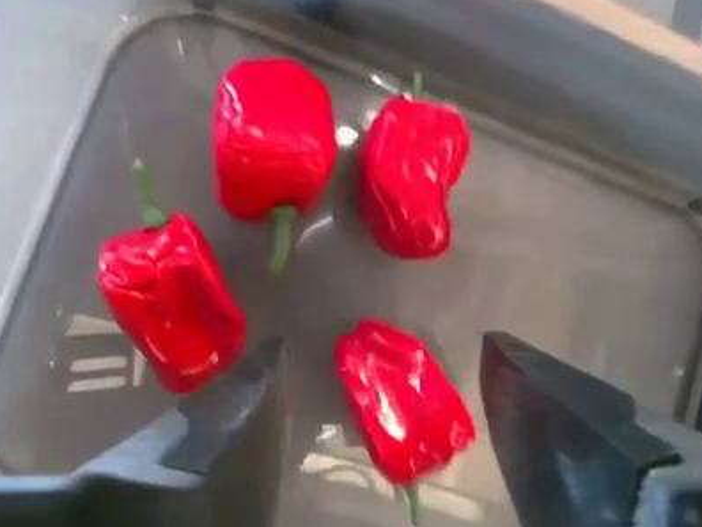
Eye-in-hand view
Operator: Could you work out the distance between the spot at (546,497) and the spot at (160,66) (inches)?
Robot: ~5.0 in
Operator: I'd like to know the distance between the spot at (479,181) and the spot at (630,385). Measure in inches.
Robot: ~2.9 in
Operator: Estimate the distance from the camera to the spot at (569,135). Measure in inches.
Robot: ~6.3 in
Operator: In this photo, does the spot at (160,66) lie less than 2.4 in from the point the shot was taken from? True or false?
Robot: False
Operator: Is the spot at (479,181) more distant from the camera than 8 in? True or false?
Robot: False
Operator: How far does the camera sit from the spot at (670,62) (inches)?
Robot: ~5.6 in
Operator: How far away from the viewer does the spot at (546,497) sit (inches)?
Robot: ~3.2 in
